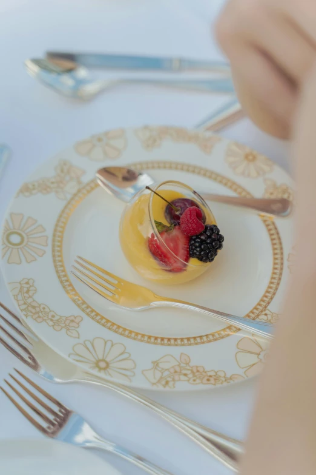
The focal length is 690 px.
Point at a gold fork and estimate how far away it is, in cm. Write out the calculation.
Pixel: (149, 298)
Edges: (72, 272), (272, 336)
Apparent size = sqrt((272 - 72)^2 + (336 - 272)^2) = 210 px
Physical size: about 14.5 cm
Distance = focal length * physical size / apparent size = 690 * 14.5 / 210 = 47.6 cm
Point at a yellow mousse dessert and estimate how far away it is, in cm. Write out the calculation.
Pixel: (168, 233)
Edges: (144, 190), (192, 278)
Apparent size = sqrt((192 - 144)^2 + (278 - 190)^2) = 100 px
Physical size: about 7.2 cm
Distance = focal length * physical size / apparent size = 690 * 7.2 / 100 = 49.7 cm
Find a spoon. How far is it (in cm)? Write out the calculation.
Pixel: (89, 87)
Edges: (29, 74), (233, 89)
Apparent size = sqrt((233 - 29)^2 + (89 - 74)^2) = 205 px
Physical size: about 17.5 cm
Distance = focal length * physical size / apparent size = 690 * 17.5 / 205 = 58.9 cm
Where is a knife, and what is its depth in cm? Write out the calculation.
Pixel: (138, 62)
Edges: (46, 54), (229, 67)
Apparent size = sqrt((229 - 46)^2 + (67 - 54)^2) = 183 px
Physical size: about 16.4 cm
Distance = focal length * physical size / apparent size = 690 * 16.4 / 183 = 61.8 cm
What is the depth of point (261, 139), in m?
0.584
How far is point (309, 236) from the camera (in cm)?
33.6
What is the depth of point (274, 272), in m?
0.496
